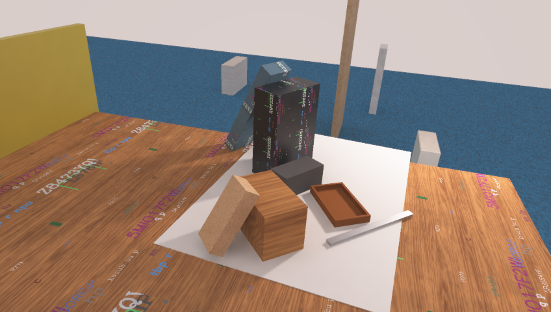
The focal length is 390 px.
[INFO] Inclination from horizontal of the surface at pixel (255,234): 90°
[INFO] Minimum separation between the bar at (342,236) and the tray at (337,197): 9 mm
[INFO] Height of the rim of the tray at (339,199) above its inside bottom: 10 mm
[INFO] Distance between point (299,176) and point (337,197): 84 mm
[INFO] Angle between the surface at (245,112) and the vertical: 0°
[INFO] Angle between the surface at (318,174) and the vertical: 0°
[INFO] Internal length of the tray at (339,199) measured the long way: 105 mm
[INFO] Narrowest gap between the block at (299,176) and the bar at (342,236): 132 mm
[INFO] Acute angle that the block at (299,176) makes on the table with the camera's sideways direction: 39°
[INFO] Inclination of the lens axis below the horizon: 27°
